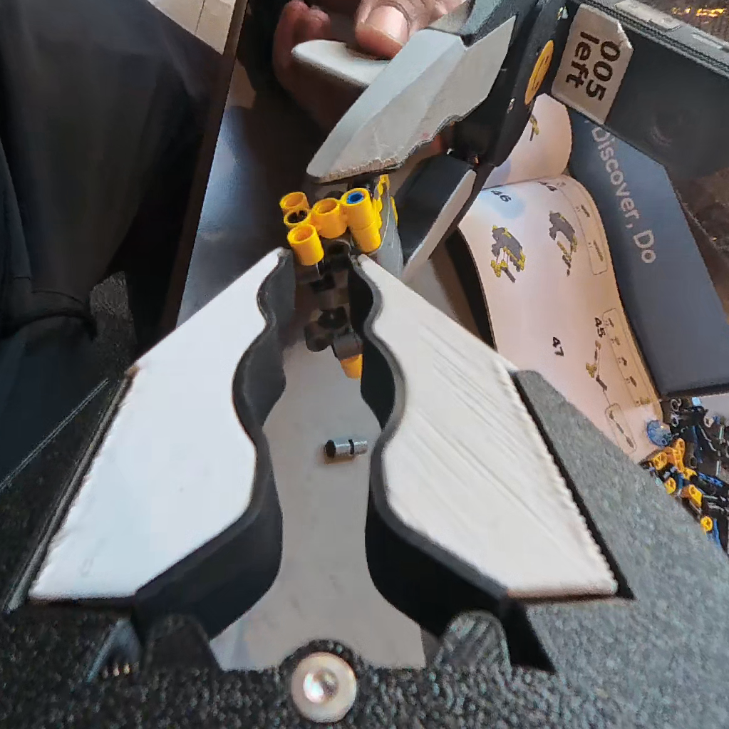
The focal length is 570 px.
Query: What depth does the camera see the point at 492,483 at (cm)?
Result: 8.0 centimeters or so.
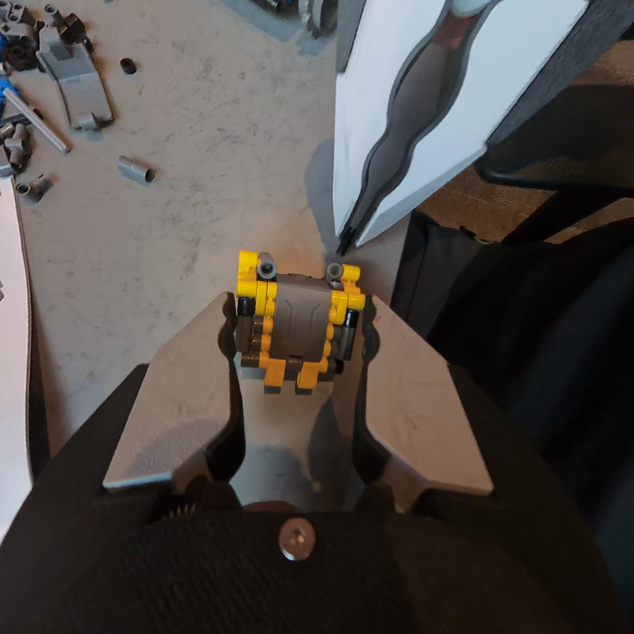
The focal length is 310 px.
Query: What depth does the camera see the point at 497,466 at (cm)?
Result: 6.6 centimeters or so.
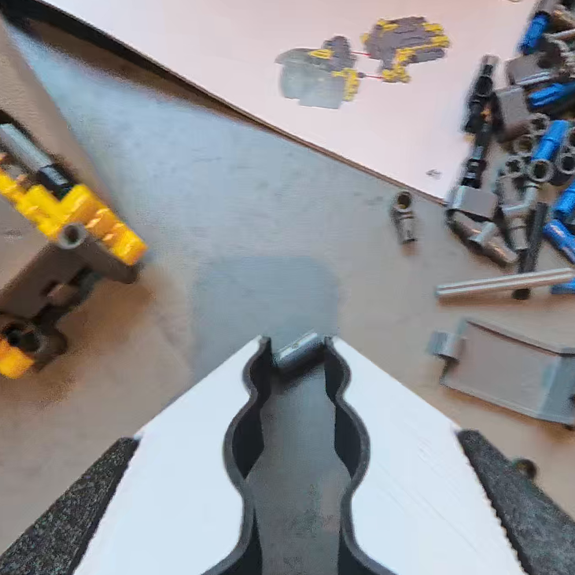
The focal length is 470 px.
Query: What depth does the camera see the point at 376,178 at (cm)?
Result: 16.9 centimeters or so.
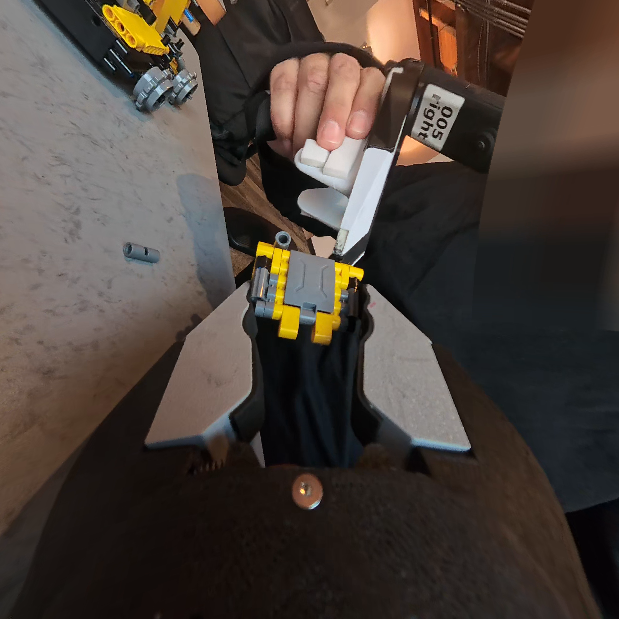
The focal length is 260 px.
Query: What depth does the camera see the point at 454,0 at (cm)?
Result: 312.6 centimeters or so.
